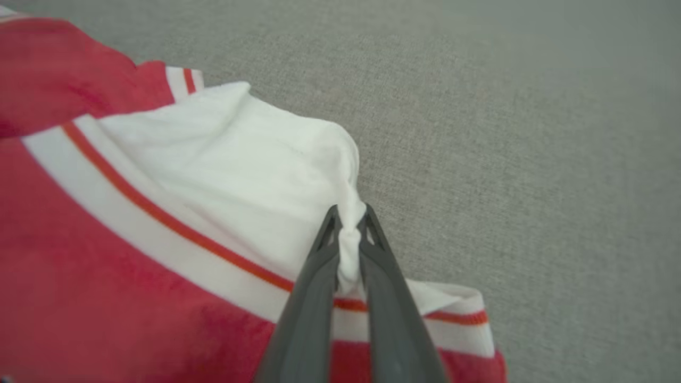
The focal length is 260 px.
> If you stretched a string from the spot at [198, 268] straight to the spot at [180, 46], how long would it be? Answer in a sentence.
The 3D distance between the spot at [198, 268] and the spot at [180, 46] comes to 130 mm.
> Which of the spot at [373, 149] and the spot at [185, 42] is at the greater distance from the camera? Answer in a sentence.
Ranking the spot at [373, 149] and the spot at [185, 42] by depth, the farther comes out as the spot at [185, 42].
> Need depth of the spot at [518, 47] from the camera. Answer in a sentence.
The spot at [518, 47] has a depth from the camera of 192 mm.
